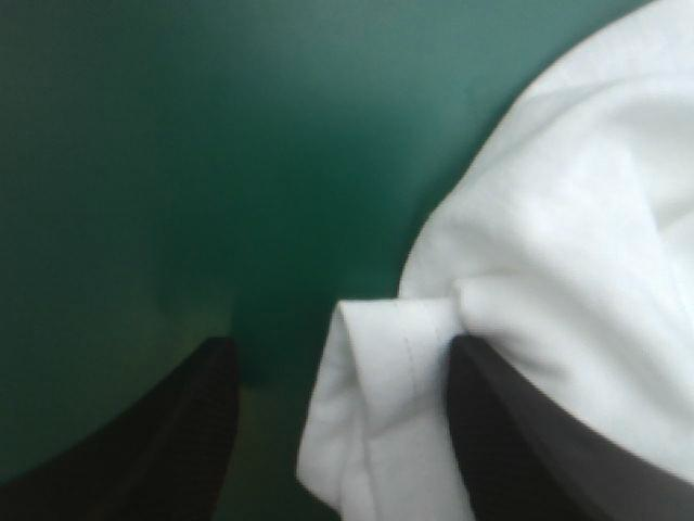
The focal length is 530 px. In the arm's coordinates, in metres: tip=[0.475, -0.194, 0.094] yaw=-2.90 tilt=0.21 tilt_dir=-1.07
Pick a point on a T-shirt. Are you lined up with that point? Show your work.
T-shirt: at (381, 370)
Going straight down, the gripper lands at: (349, 374)
Offset right in the picture ≈ 0.007 m
Offset up in the picture ≈ 0.002 m
Picture right, in the arm's axes = (cos(yaw), sin(yaw)) = (cos(-2.90), sin(-2.90)) = (-0.971, -0.239)
Picture up, in the arm's axes = (-sin(yaw), cos(yaw)) = (0.239, -0.971)
Move = offset right * picture right + offset up * picture up = 0.007 * (-0.971, -0.239) + 0.002 * (0.239, -0.971) = (-0.006, -0.004) m
Goal = tip + move = (0.475, -0.194) + (-0.006, -0.004) = (0.469, -0.198) m
Length of the move = sqrt((-0.006)^2 + (-0.004)^2) = 0.007 m
Lined up (within 0.02 m)? 0.007 < 0.02, so yes
